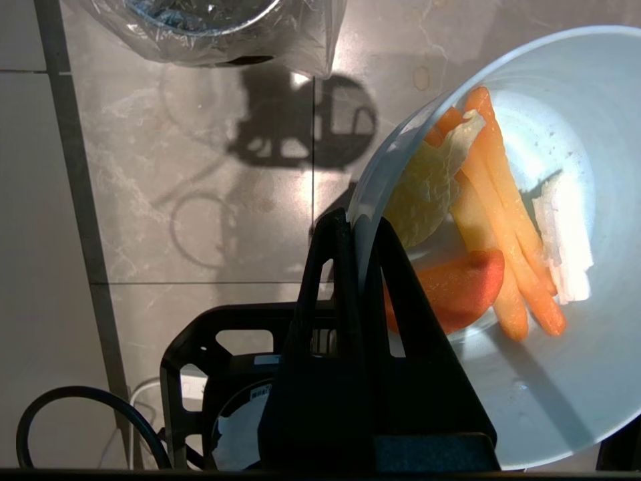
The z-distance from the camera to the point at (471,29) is 66 cm.
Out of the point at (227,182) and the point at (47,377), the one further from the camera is the point at (227,182).
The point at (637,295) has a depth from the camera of 19 cm.
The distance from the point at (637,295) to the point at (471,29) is 59 cm.
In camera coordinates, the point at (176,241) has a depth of 75 cm.
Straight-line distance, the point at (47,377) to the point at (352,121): 57 cm.
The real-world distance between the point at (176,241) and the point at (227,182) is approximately 14 cm.
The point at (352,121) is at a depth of 70 cm.
